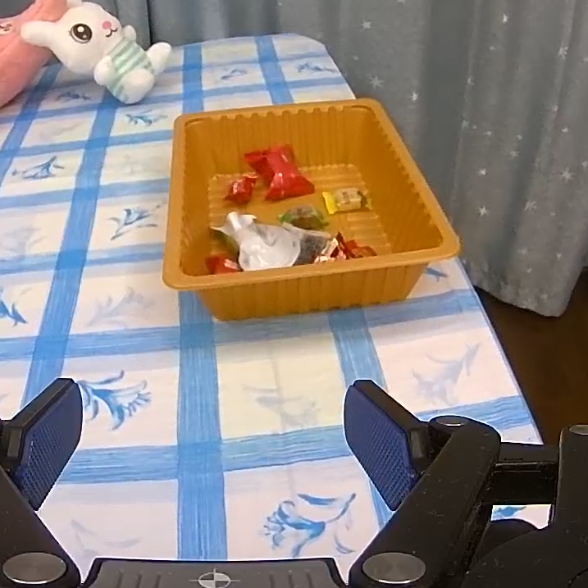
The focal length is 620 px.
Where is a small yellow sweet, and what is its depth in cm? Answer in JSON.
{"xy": [347, 198], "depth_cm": 58.0}
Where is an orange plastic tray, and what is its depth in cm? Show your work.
Position in the image: (412, 178)
Edge pixels: (167, 221), (434, 196)
Apparent size = √((434 − 167)² + (221 − 196)²) = 268 px
Real size ≈ 21.6 cm
Depth = focal length × real size ÷ apparent size = 620 × 21.6 ÷ 268 = 50.0 cm
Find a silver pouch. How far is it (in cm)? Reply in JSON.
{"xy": [261, 243], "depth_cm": 49.7}
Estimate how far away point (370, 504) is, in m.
0.339
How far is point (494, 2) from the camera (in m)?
1.050
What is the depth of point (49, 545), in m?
0.061
